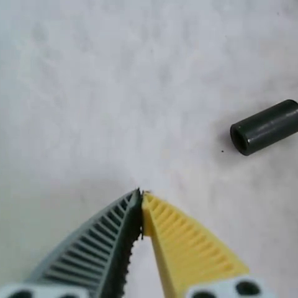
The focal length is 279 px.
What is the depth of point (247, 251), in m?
0.144
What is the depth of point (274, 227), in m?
0.147
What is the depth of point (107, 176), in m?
0.149
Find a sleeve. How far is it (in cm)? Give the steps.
Pixel: (269, 127)
Edges: (260, 111), (275, 141)
Span in pixels = √((275 - 260)² + (141 - 111)²) = 34 px
Real span ≈ 1.8 cm
Depth = focal length · real span / span in pixels = 279 · 1.8 / 34 = 14.8 cm
